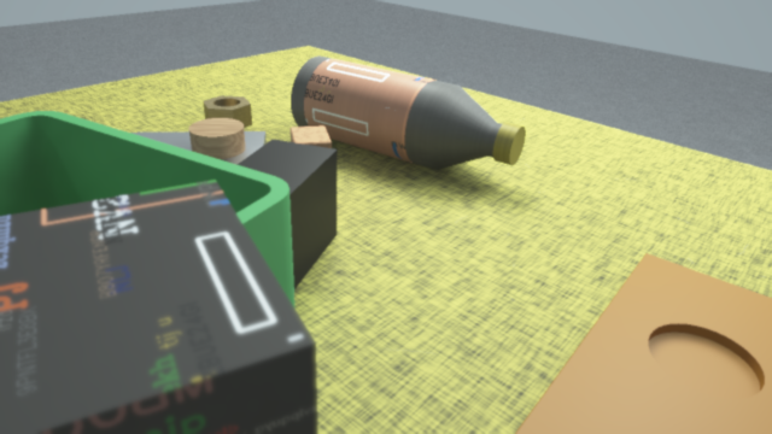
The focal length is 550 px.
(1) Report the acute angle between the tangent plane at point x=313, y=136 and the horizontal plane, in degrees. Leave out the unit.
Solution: 1
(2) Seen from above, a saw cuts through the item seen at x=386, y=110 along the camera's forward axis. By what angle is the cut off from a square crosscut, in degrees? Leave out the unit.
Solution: 33
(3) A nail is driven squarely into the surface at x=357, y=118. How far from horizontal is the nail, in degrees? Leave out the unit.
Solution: 4
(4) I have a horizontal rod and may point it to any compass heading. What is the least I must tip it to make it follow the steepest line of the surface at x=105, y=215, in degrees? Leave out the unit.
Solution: 0
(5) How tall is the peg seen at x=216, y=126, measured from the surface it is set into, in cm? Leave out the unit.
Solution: 2
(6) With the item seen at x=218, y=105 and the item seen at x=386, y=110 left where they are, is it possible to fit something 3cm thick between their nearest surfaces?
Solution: yes
